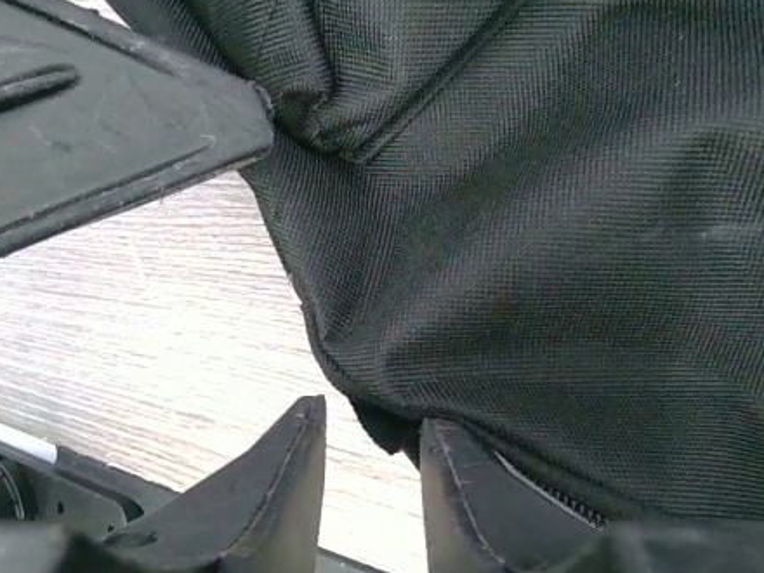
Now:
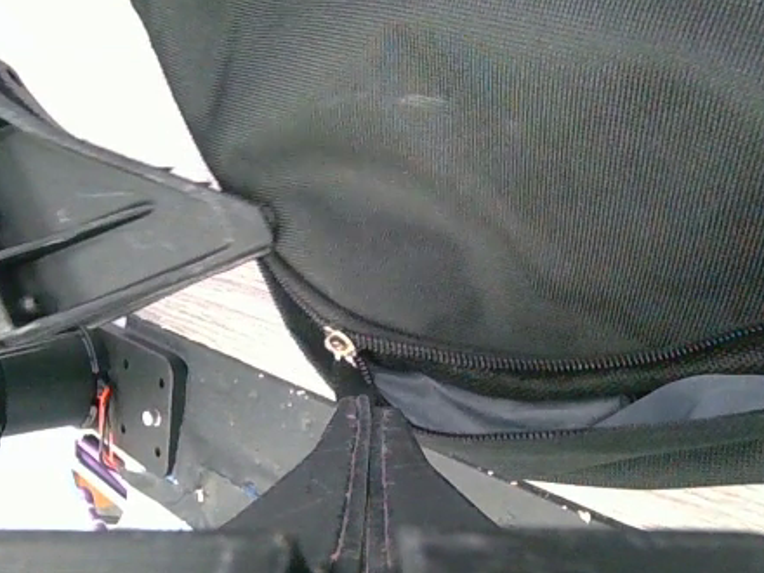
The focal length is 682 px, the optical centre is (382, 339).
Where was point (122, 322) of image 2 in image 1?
[52, 453]
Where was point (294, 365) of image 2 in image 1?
hidden
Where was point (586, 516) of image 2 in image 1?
out of view
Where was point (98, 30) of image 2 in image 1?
hidden
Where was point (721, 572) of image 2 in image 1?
on the gripper
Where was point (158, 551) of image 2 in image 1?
on the gripper
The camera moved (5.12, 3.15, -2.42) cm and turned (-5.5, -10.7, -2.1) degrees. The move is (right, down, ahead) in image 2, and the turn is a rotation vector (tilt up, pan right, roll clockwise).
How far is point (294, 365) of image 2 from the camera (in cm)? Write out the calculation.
Match in image 1: hidden, so can't triangulate
Depth by eye: about 30.6 cm
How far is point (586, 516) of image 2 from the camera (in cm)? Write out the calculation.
Match in image 1: out of view, so can't triangulate
Depth by eye: about 21.5 cm
